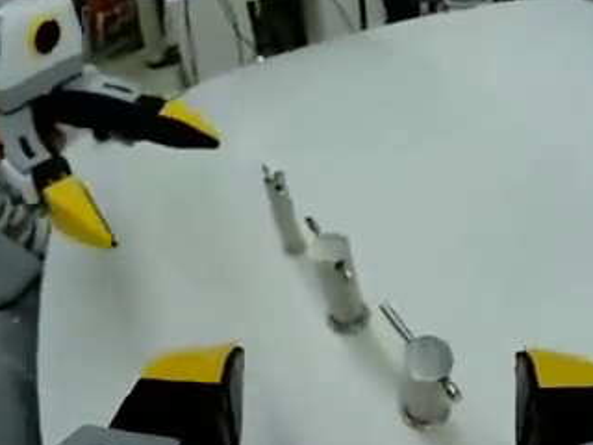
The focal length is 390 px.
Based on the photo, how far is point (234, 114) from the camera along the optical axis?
0.467 meters

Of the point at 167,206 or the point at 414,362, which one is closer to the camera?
the point at 414,362

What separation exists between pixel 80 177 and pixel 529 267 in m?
0.482

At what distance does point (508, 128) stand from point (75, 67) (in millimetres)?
383

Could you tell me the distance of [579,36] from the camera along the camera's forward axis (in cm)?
49.7

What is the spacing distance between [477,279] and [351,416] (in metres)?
0.116

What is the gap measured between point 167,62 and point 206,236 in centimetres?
355.9

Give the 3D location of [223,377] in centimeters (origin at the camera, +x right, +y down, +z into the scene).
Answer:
(-1.9, 3.9, 9.3)

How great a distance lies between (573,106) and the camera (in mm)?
342

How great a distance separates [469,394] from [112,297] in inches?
10.14

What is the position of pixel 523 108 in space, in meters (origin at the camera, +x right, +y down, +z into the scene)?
(0.241, -0.120, 0.358)

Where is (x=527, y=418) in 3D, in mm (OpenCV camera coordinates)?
(52, 49, 74)

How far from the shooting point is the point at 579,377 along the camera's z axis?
7.5 centimetres

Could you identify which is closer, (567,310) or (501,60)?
(567,310)

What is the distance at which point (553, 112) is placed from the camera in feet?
1.119

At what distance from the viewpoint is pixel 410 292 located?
0.234 meters

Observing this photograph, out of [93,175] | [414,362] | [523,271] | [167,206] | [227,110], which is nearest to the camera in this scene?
[414,362]

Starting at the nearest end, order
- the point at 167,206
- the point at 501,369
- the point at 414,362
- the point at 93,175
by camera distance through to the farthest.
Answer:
the point at 414,362 → the point at 501,369 → the point at 167,206 → the point at 93,175

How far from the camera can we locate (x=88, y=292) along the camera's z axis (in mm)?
293

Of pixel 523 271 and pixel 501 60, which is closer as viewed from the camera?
pixel 523 271

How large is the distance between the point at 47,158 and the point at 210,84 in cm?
40.3

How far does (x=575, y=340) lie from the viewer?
6.94 inches

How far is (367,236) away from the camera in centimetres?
27.7
